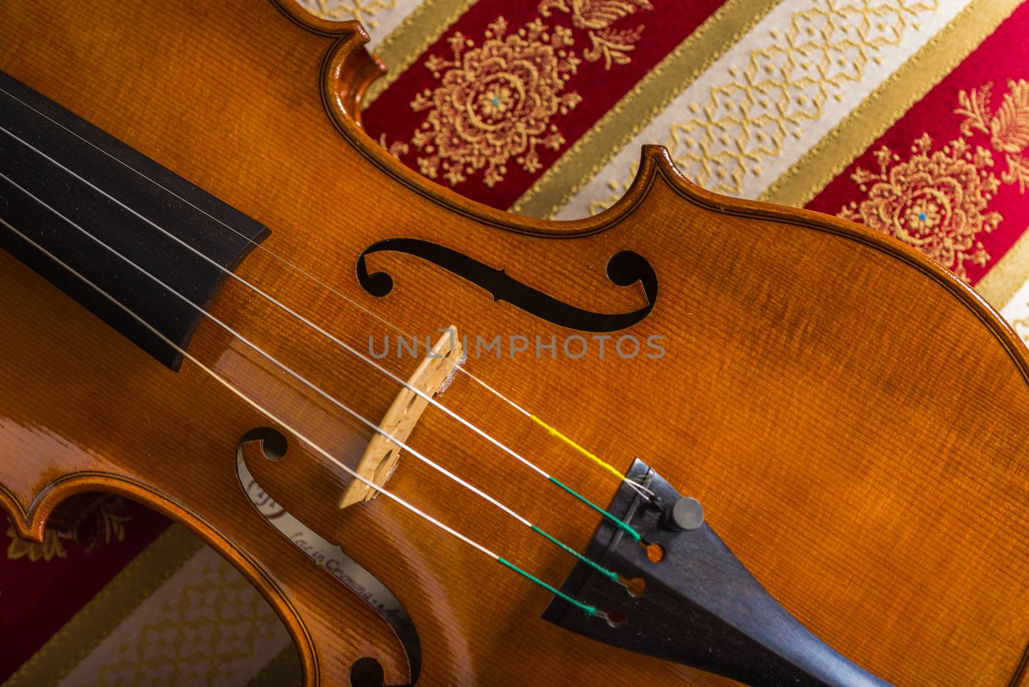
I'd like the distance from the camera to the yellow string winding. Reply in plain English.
Its depth is about 20 cm.
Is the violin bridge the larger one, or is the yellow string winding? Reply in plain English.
the violin bridge
